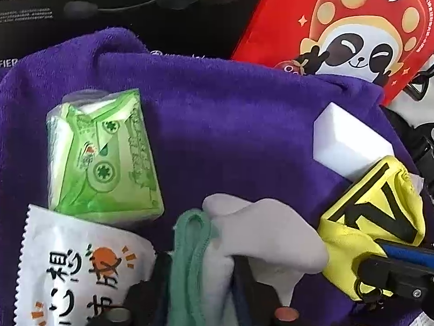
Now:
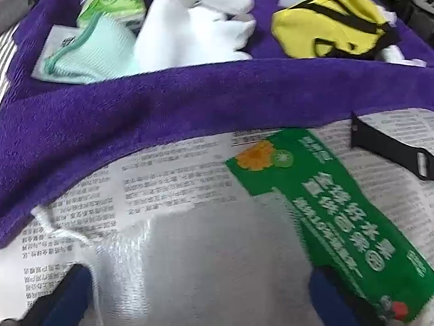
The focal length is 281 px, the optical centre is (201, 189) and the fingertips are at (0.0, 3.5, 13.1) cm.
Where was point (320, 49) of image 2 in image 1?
[361, 288]
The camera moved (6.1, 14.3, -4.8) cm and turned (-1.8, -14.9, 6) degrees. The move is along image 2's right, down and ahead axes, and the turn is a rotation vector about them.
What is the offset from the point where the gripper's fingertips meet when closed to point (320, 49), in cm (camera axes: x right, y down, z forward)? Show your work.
Same point in image 1: (361, 288)
Lens distortion: too large to triangulate
Depth by eye ≈ 16.2 cm
Right of the camera ≈ 8.1 cm
Down from the camera ≈ -9.6 cm
From the fingertips = (right, down, depth) - fingertips = (8.1, -9.6, 16.2) - (0.0, 3.5, 13.1) = (8.1, -13.1, 3.1) cm
Between the fingers? no
